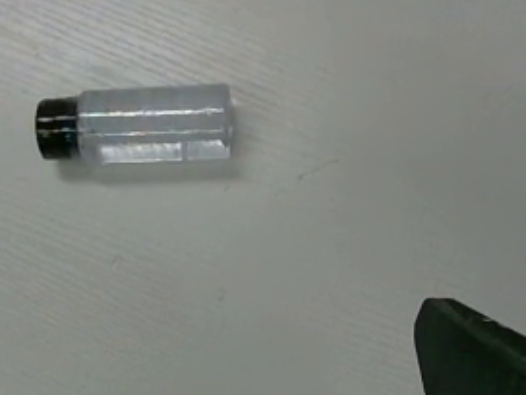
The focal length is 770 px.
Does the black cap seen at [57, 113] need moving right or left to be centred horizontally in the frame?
right
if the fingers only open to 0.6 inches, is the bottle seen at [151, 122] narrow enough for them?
no
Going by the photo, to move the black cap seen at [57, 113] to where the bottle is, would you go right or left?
right
